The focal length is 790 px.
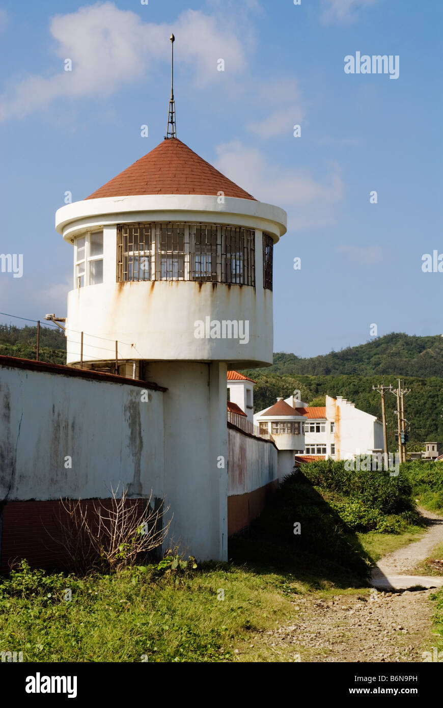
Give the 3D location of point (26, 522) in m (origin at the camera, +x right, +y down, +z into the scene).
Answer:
(-2.74, 2.36, 11.03)

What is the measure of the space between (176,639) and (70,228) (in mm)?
10083

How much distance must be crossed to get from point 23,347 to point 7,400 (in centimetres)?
1970

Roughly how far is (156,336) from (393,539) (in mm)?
15035

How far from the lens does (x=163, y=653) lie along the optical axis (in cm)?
880

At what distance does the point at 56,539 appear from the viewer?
1170cm

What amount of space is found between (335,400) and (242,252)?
5223 cm

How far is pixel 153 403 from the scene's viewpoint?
15789 millimetres

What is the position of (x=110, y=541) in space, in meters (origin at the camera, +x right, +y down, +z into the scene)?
(-1.89, 3.18, 13.31)

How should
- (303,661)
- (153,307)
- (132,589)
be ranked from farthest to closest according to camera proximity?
(153,307) → (132,589) → (303,661)

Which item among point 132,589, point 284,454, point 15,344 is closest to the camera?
point 132,589

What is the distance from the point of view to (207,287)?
52.8ft

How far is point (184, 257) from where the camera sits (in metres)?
16.2

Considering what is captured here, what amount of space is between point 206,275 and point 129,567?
6654 millimetres

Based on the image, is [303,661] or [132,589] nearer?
[303,661]

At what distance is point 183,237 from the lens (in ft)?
53.2

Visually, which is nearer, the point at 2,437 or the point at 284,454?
the point at 2,437

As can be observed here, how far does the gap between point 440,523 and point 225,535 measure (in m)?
20.4

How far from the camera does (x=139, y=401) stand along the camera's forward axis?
49.1ft

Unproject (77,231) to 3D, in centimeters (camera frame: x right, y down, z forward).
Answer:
(-308, -263, 1684)

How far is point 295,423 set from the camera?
3931 centimetres

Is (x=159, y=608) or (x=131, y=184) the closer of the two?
(x=159, y=608)

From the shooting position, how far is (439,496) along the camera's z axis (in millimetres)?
41750
